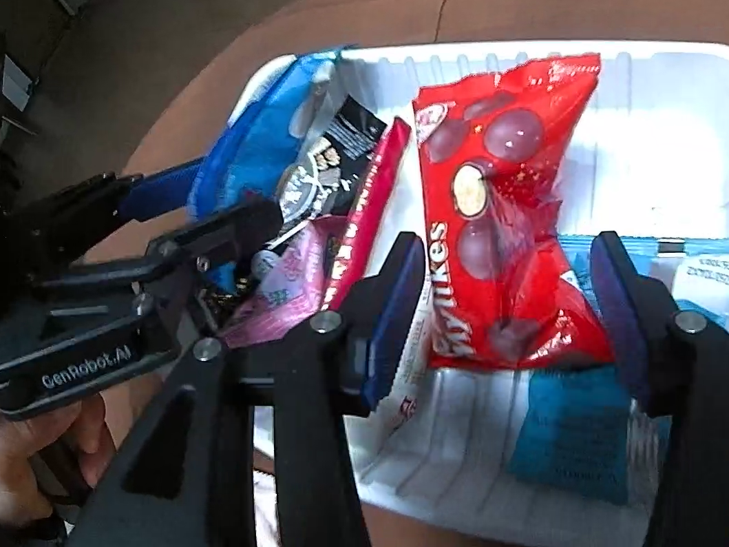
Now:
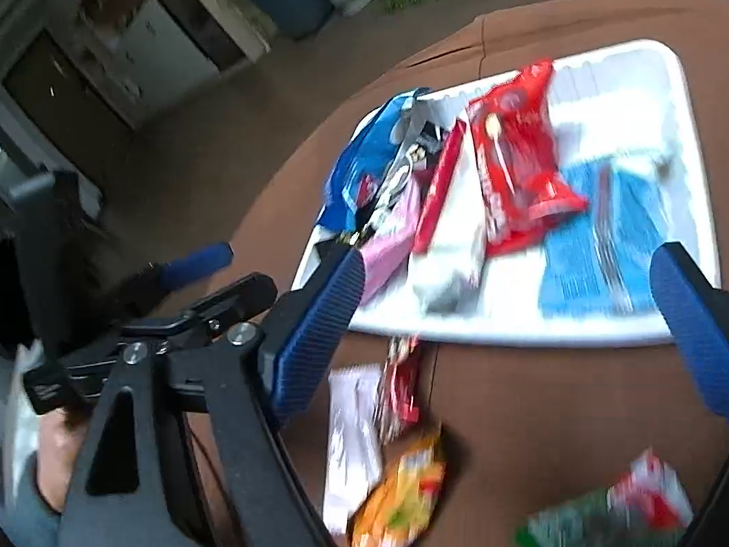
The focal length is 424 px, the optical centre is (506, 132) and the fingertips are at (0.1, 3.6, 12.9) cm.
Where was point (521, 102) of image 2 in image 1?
[527, 141]
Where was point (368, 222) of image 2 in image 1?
[250, 271]
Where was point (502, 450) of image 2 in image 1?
out of view
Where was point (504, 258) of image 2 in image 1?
[458, 374]
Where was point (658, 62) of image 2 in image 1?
out of view
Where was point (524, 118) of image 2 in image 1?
[529, 172]
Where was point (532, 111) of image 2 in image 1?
[544, 157]
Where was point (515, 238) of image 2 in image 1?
[483, 364]
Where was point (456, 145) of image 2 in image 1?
[390, 165]
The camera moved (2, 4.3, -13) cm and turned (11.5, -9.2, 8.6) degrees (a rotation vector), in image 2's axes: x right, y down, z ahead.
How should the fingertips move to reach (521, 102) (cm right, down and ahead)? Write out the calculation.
Match in image 1: (527, 141)
Lens distortion: small
With the camera's turn undone = (527, 141) rotated by (-11.5, 9.2, -8.6) degrees = (606, 220)
Parallax in y = 220 - 102 = 118 px
Pixels from centre = 220 - 132 = 88 px
Depth = (focal length · move down - pixels from centre · move ahead) / parallax = (424 · 4.3 - 88 · (-13)) / 118 = (1823.2 - (-1144)) / 118 = 2967.2 / 118 = 25.1 cm
Right of the camera = (x - centre x) · depth / focal length = (521 - 506) · 25.1 / 424 = 0.9 cm
Down from the camera = (y - centre y) · depth / focal length = (102 - 132) · 25.1 / 424 = -1.8 cm
Offset = (right, down, depth) - fingertips = (0.9, -1.8, 25.1) - (0.1, 3.6, 12.9) = (0.8, -5.4, 12.2) cm
Between the fingers? no
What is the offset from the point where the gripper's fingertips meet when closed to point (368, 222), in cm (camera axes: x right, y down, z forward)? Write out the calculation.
Match in image 1: (250, 271)
Lens distortion: too large to triangulate
Depth ≈ 27.5 cm
Right of the camera ≈ -9.5 cm
Down from the camera ≈ 6.1 cm
Offset = (right, down, depth) - fingertips = (-9.5, 6.1, 27.5) - (0.1, 3.6, 12.9) = (-9.6, 2.5, 14.6) cm
Between the fingers? no
